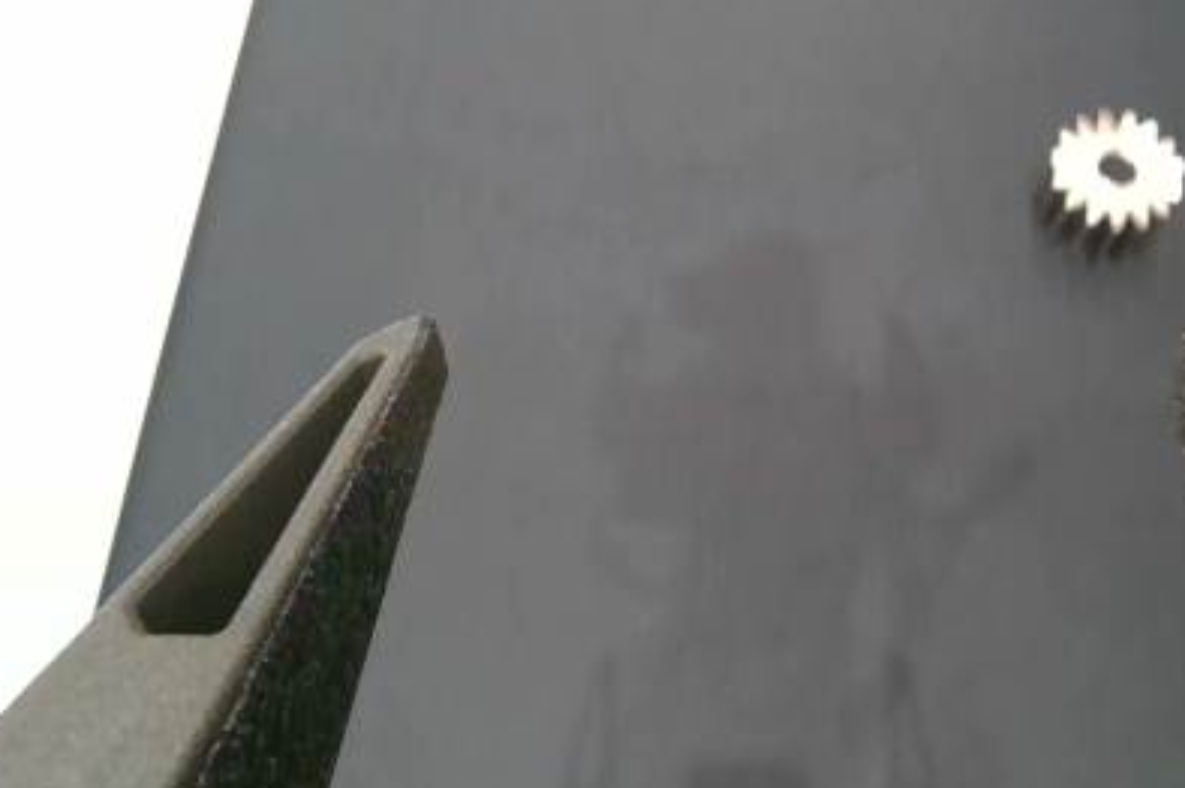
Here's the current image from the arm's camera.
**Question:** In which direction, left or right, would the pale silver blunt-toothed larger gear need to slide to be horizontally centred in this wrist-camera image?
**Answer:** left

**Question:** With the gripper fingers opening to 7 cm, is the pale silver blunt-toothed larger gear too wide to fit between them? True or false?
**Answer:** false

